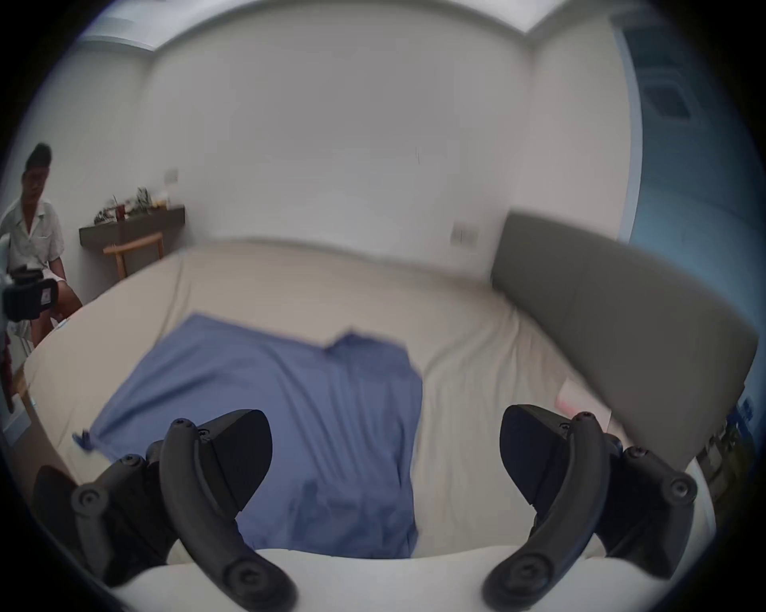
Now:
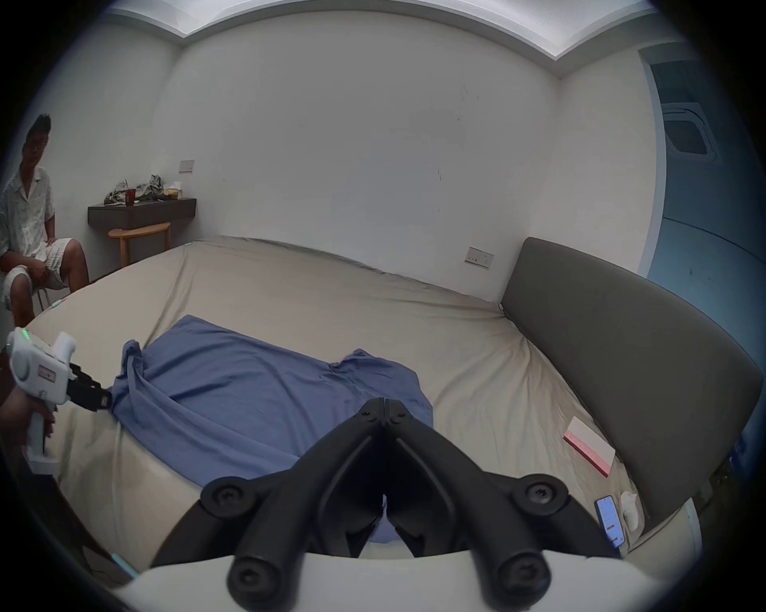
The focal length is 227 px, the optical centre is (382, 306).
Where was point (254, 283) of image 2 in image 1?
[249, 281]
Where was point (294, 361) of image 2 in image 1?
[292, 346]
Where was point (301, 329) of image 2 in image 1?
[296, 317]
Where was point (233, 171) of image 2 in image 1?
[217, 176]
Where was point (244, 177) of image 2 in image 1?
[229, 180]
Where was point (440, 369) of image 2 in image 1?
[429, 343]
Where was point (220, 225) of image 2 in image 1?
[210, 229]
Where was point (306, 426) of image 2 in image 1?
[307, 405]
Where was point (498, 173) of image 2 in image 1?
[477, 151]
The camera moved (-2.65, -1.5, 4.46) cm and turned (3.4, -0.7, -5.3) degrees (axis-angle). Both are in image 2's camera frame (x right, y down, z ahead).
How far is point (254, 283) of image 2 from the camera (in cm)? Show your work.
In image 1: (249, 281)
Lens distortion: too large to triangulate
Estimated depth ≈ 78.2 cm
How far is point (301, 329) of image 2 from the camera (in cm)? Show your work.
In image 1: (296, 317)
Lens distortion: small
Corrected for the turn = (296, 317) rotated by (-3.4, 0.7, 5.3) degrees = (298, 323)
Parallax in y = 323 − 329 = -6 px, too small to triangulate
Estimated depth ≈ 61.9 cm
